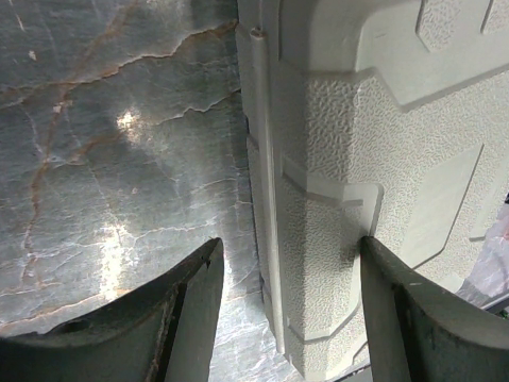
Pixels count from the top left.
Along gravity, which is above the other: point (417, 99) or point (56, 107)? point (417, 99)
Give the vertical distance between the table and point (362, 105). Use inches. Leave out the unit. 2
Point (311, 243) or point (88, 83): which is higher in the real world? point (311, 243)
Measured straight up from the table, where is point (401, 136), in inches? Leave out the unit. 2
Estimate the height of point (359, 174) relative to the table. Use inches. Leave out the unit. 2
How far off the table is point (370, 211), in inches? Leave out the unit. 2
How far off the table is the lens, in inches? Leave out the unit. 4
